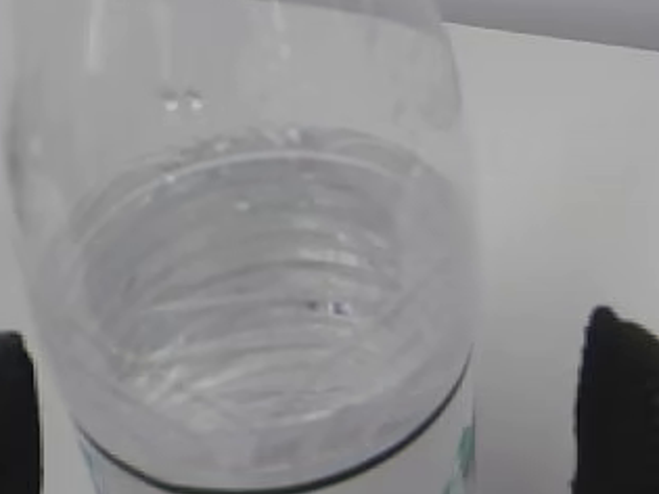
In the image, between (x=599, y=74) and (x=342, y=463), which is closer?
(x=342, y=463)

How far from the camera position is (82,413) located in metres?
0.145

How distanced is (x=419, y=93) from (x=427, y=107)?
0.013 m

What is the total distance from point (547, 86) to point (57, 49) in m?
0.240

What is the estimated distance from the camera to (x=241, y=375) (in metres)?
0.129

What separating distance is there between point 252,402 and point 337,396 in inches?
0.43

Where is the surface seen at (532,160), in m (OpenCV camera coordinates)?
(0.080, -0.034, 0.402)

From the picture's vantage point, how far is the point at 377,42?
486 mm

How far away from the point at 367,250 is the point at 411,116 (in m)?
0.312

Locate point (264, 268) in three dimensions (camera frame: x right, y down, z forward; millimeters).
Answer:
(-8, 3, 126)

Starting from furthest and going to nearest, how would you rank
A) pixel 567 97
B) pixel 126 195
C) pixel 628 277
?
1. pixel 567 97
2. pixel 628 277
3. pixel 126 195

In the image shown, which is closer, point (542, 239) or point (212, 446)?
point (212, 446)

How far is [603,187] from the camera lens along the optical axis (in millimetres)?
384

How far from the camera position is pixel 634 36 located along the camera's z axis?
46.8 cm

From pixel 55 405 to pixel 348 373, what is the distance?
212mm

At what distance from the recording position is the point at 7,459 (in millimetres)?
108

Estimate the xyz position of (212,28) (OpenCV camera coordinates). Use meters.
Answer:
(-0.059, -0.110, 0.510)

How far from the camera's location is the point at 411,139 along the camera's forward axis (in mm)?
420

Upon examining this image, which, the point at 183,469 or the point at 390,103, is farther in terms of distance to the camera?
the point at 390,103

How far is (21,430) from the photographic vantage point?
0.113 meters

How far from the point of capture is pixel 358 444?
137 mm

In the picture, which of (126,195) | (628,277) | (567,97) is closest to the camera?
(126,195)

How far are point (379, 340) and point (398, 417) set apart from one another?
0.013 meters
